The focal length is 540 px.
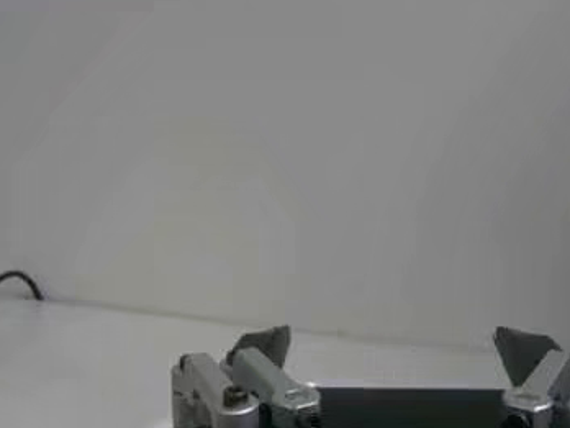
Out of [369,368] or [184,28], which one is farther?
[184,28]

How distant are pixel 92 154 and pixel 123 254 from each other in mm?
120

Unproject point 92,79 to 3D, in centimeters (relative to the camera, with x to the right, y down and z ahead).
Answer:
(-20.7, -14.8, 62.6)

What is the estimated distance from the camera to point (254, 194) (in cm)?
59.6

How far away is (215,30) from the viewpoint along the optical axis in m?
0.572

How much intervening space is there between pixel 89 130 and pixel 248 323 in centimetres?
28.2

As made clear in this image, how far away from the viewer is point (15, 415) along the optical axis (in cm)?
40.2

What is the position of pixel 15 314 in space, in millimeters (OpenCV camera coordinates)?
(-244, 92, 537)

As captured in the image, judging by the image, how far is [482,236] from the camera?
0.528 metres

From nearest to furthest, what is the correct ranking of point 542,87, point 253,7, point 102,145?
point 542,87 → point 253,7 → point 102,145

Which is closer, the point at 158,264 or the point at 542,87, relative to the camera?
the point at 542,87

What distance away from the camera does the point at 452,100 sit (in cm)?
50.8

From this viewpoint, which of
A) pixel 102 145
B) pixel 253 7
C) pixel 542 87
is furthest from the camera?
pixel 102 145

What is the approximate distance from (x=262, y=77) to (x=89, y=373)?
1.043 ft

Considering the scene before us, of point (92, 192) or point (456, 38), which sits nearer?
point (456, 38)

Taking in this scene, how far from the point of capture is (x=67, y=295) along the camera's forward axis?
0.672m

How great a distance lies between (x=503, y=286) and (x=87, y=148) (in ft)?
1.592

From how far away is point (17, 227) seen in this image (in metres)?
0.696

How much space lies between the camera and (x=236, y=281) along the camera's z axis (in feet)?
2.053

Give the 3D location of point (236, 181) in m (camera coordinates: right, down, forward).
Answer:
(-0.050, -0.036, 0.599)

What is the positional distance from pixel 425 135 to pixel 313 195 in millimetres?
134

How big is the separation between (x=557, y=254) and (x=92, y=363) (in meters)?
0.440

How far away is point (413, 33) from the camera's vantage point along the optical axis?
1.660 feet
